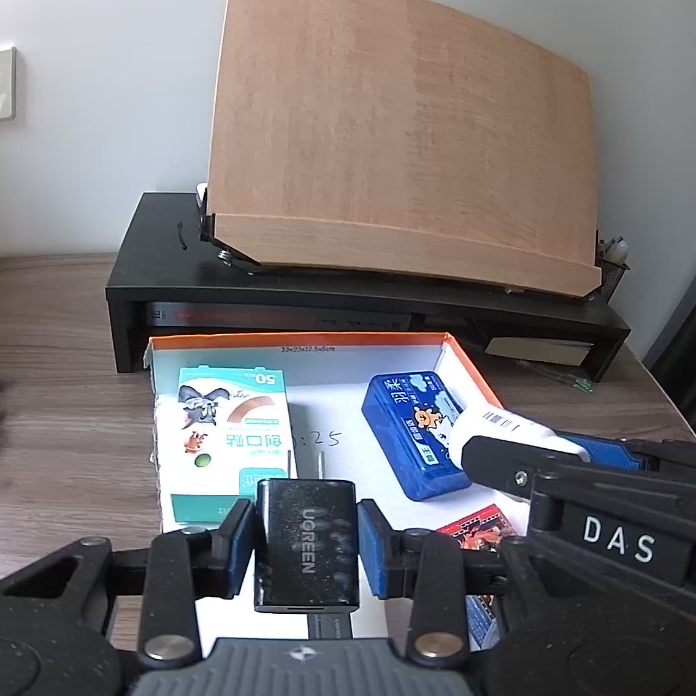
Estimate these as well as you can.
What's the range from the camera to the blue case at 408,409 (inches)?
11.8 in
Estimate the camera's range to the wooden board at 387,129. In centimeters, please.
31.5 cm
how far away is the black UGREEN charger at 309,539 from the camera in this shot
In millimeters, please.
140 mm
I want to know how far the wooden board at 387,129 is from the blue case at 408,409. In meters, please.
0.224 m
